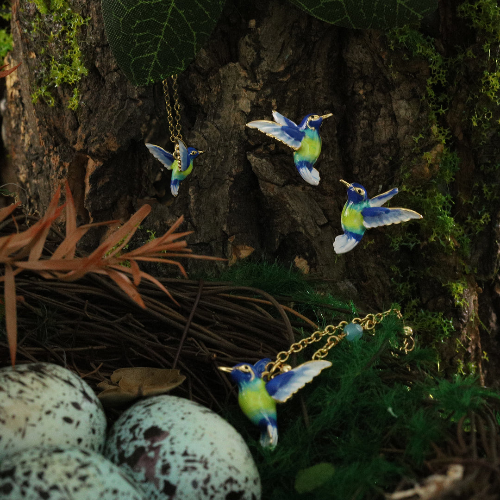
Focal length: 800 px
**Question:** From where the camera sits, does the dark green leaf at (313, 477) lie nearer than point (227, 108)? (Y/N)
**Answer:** Y

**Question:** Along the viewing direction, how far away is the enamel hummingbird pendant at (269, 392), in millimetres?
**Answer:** 194 mm, roughly.

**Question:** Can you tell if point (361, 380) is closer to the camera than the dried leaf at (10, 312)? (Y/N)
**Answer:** N

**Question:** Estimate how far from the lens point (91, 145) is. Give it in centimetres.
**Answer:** I'd say 25.6 cm.

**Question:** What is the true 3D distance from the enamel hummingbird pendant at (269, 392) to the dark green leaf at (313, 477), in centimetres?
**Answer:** Best guess: 2.6 cm.

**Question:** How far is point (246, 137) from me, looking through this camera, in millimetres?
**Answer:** That's 255 mm.

